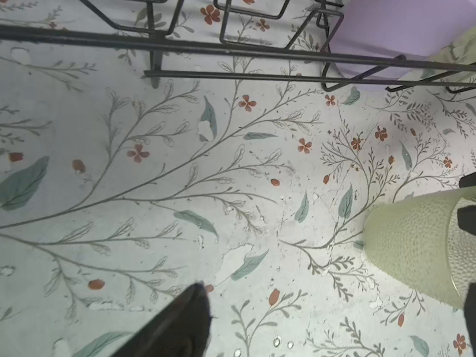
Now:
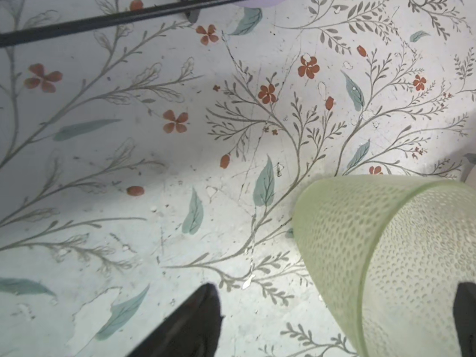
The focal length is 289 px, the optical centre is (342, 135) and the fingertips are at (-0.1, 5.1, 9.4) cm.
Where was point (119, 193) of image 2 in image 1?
[266, 180]
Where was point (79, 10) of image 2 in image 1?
[272, 72]
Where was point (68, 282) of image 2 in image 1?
[227, 230]
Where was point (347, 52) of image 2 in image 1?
[404, 130]
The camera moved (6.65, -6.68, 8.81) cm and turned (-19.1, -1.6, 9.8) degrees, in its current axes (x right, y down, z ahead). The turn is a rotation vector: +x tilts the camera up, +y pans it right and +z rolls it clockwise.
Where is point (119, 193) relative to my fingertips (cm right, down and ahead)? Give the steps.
In image 1: (266, 180)
Lens distortion: small
Without the rotation = (266, 180) rotated by (19.1, 1.6, -9.8) degrees = (275, 95)
Parallax in x = 275 - 119 = 156 px
Pixels from centre = 275 - 342 = -67 px
Depth = (focal length × move right - pixels from centre × move ahead) / parallax = (289 × 6.65 - (-67) × 8.81) / 156 = (1921.85 - (-590.27)) / 156 = 2512.12 / 156 = 16.1 cm
Right of the camera ≈ -12.4 cm
Down from the camera ≈ 3.0 cm
Offset = (right, down, depth) - fingertips = (-12.4, 3.0, 16.1) - (-0.1, 5.1, 9.4) = (-12.3, -2.1, 6.7) cm
Would closing now pinch that exact spot? no
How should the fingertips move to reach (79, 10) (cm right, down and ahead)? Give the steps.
In image 1: (272, 72)
Lens distortion: small
Without the rotation = (272, 72) rotated by (19.1, 1.6, -9.8) degrees = (252, -25)
Parallax in x = 252 - 79 = 173 px
Pixels from centre = 252 - 342 = -90 px
Depth = (focal length × move right - pixels from centre × move ahead) / parallax = (289 × 6.65 - (-90) × 8.81) / 173 = (1921.85 - (-792.9)) / 173 = 2714.75 / 173 = 15.7 cm
Right of the camera ≈ -14.3 cm
Down from the camera ≈ -6.4 cm
Offset = (right, down, depth) - fingertips = (-14.3, -6.4, 15.7) - (-0.1, 5.1, 9.4) = (-14.2, -11.5, 6.3) cm
Would closing now pinch that exact spot? no
